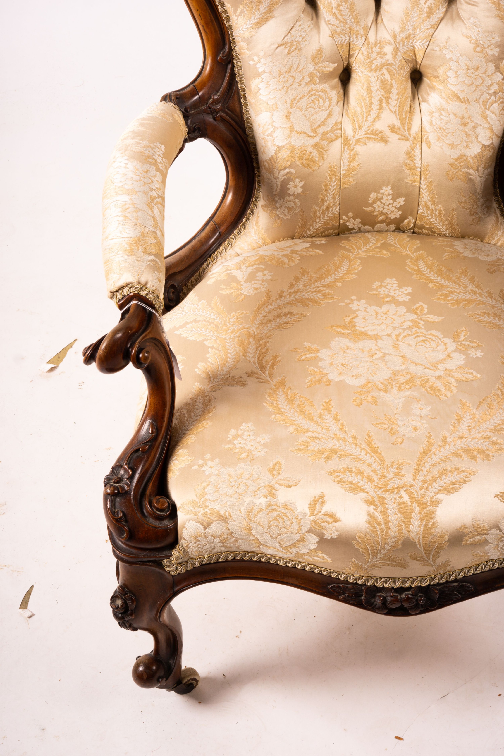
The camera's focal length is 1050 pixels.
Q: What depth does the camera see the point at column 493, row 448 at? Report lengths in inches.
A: approximately 48.4 inches
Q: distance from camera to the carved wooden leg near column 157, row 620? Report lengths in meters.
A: approximately 1.338 meters
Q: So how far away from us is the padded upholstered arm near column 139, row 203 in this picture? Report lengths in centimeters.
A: approximately 127.7 centimeters
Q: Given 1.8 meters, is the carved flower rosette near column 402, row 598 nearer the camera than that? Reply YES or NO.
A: YES
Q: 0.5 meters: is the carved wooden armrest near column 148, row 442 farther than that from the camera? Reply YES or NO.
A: YES
